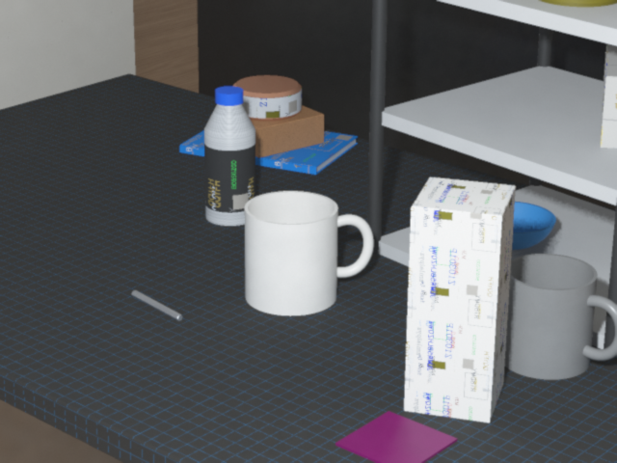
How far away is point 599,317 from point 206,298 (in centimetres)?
37.6

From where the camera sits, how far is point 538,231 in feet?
5.06

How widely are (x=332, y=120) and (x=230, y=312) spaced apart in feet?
2.53

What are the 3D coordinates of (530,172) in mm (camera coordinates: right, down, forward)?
(204, -55, 1405)

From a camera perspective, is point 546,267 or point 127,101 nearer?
point 546,267

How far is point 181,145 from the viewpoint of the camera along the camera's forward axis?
188.5 cm

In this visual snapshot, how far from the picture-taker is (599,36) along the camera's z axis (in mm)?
1306

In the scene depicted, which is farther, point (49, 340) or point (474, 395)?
point (49, 340)

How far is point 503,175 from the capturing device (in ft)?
6.59

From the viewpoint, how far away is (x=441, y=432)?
124.4cm

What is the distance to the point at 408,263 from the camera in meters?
1.56

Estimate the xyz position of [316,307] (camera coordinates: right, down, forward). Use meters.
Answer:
(0.008, 0.072, 1.459)

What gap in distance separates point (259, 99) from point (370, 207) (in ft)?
1.05

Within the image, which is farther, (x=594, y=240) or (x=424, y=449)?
(x=594, y=240)

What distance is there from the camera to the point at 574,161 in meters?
1.40

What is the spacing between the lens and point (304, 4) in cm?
216.0

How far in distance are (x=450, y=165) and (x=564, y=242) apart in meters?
0.29

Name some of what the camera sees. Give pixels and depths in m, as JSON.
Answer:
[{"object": "bottle", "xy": [228, 159], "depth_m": 1.636}]
